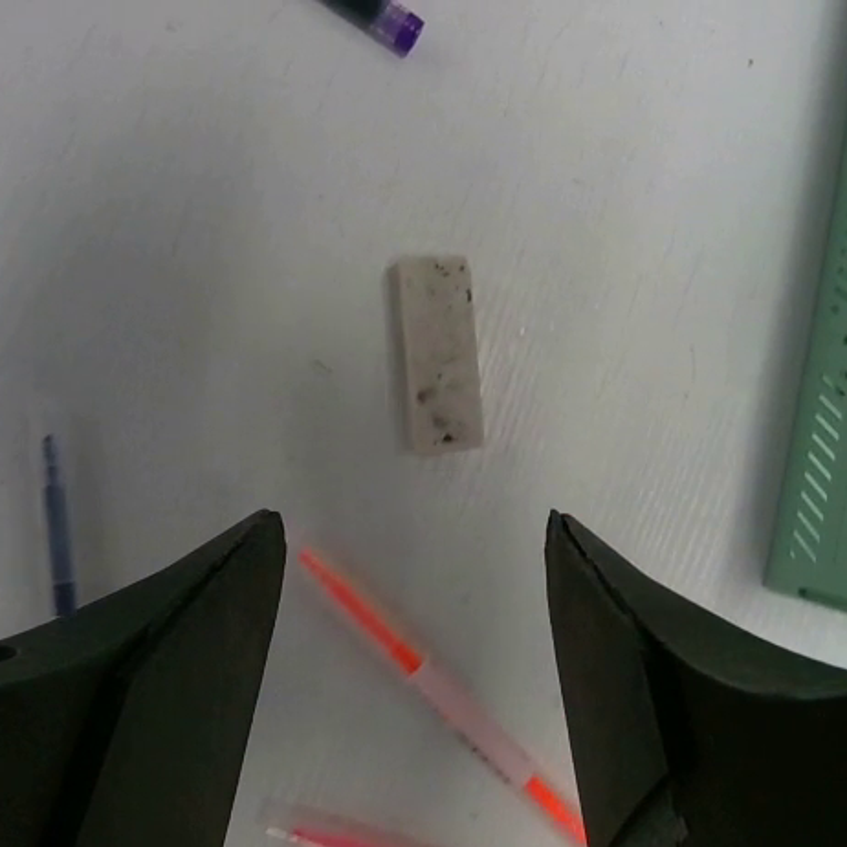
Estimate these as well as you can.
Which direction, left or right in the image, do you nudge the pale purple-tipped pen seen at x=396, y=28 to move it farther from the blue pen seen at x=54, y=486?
right

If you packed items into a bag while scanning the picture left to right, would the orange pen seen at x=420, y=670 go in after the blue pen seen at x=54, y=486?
yes

